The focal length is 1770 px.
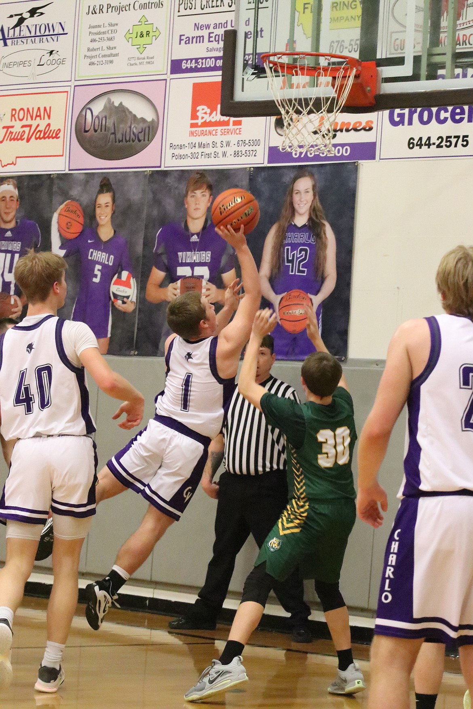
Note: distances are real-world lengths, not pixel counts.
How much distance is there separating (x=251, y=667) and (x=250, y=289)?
2.40 metres

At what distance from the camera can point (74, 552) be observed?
905 cm

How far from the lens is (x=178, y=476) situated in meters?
11.2

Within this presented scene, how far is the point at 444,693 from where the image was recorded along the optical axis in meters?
10.4

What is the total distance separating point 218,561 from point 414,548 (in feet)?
24.1

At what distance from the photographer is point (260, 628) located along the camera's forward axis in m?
13.7

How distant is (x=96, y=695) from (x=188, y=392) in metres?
2.79

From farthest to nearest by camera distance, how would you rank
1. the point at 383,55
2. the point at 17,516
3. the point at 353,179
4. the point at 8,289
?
1. the point at 8,289
2. the point at 353,179
3. the point at 383,55
4. the point at 17,516

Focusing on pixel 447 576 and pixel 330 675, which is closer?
pixel 447 576

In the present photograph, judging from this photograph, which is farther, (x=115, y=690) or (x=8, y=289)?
(x=8, y=289)

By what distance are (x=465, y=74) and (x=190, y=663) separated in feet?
12.9

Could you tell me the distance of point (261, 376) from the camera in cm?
1282

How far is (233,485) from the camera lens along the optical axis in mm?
12891

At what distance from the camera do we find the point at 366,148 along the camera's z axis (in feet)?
45.5

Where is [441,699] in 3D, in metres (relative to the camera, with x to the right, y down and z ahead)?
(1.17, 1.97, 10.07)

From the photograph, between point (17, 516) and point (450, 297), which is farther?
point (17, 516)

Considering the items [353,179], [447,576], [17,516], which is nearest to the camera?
[447,576]

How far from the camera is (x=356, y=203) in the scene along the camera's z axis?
1387 centimetres

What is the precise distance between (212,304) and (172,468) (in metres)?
3.76

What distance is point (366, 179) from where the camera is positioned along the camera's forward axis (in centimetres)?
1384

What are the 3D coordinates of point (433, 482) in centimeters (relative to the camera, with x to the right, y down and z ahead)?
(66, 43, 594)

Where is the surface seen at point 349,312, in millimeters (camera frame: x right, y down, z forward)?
(885, -325, 13773)

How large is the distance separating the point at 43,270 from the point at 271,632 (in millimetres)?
5211
